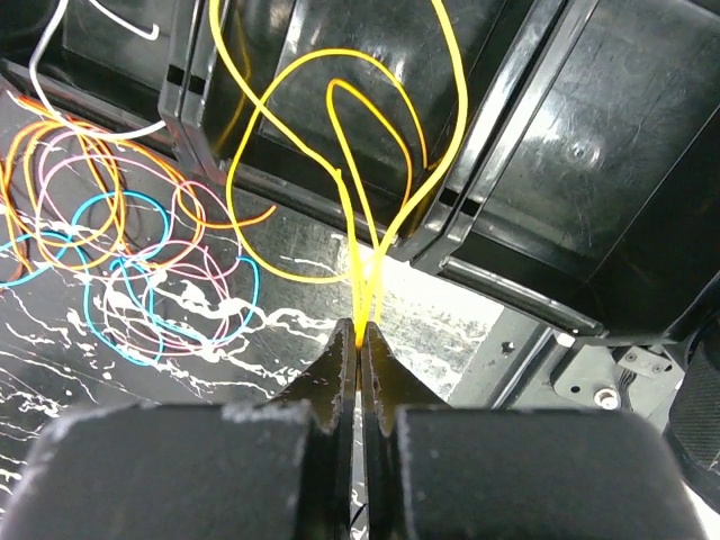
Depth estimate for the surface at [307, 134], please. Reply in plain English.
I'd estimate 25.4 centimeters.
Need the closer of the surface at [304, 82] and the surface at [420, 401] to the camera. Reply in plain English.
The surface at [420, 401] is closer to the camera.
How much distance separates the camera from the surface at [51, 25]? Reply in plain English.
23.5 centimeters or so.
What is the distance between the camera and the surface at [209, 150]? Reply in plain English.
Estimated at 20.3 centimeters.
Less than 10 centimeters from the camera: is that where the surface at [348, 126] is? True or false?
false
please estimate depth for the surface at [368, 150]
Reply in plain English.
Close to 25.4 centimeters.
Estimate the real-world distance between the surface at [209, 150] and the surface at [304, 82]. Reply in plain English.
That's roughly 7.3 centimeters.
